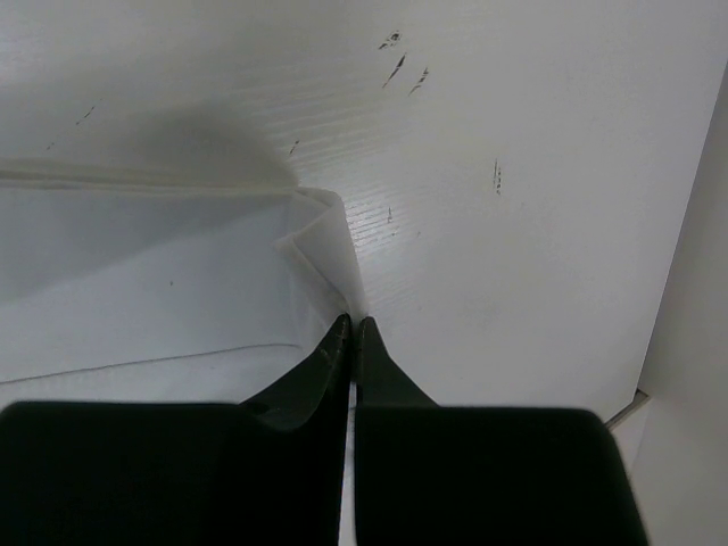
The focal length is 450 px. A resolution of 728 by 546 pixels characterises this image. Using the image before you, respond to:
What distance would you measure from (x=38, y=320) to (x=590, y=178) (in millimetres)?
306

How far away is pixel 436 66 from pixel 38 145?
154 millimetres

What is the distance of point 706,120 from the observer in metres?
0.35

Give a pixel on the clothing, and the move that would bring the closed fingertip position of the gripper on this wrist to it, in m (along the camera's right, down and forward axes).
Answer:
(149, 274), offset (-0.078, -0.017, 0.017)

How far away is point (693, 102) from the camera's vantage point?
32.6 cm

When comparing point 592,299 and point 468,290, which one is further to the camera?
point 592,299

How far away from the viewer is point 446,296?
26.2cm

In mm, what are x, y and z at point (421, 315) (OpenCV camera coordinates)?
(27, 26, 257)

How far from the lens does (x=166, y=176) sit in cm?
15.7

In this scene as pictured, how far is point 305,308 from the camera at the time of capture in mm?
205

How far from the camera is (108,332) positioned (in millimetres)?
167

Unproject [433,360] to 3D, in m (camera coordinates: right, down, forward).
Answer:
(0.037, 0.056, 0.279)

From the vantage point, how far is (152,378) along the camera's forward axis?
0.601 ft

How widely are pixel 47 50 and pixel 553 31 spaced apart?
0.718ft

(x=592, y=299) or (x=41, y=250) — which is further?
(x=592, y=299)

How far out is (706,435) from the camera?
47.4cm

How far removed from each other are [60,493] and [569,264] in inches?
13.11

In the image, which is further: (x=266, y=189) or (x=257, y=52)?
(x=266, y=189)
